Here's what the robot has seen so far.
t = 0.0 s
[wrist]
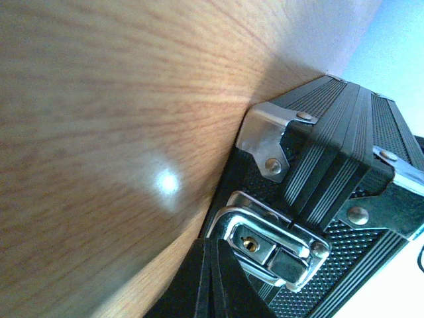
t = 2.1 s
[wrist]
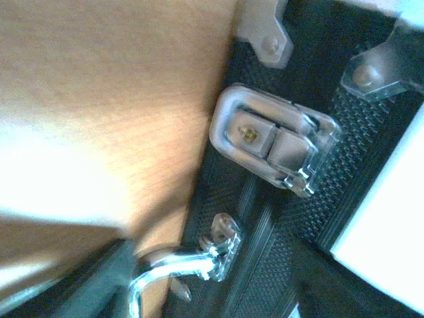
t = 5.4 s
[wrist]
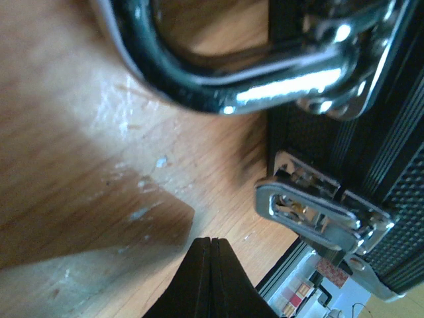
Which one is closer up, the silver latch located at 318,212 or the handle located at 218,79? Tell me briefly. Looks like the handle.
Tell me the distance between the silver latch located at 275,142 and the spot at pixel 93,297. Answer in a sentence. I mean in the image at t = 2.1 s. My estimate is 7.2 cm.
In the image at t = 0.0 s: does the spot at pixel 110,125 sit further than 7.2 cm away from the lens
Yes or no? no
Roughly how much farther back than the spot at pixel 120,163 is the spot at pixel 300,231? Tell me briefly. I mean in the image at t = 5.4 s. Estimated 4.1 cm.
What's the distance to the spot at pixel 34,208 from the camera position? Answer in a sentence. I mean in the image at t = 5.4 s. I'd say 4.7 cm.
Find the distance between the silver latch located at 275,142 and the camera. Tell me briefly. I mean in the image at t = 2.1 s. Estimated at 8.4 cm.
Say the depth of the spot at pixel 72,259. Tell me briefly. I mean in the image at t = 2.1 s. Roughly 7.7 cm from the viewpoint.
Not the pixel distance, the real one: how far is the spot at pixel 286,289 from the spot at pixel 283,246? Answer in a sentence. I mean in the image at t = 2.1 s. They're about 1.9 cm apart.
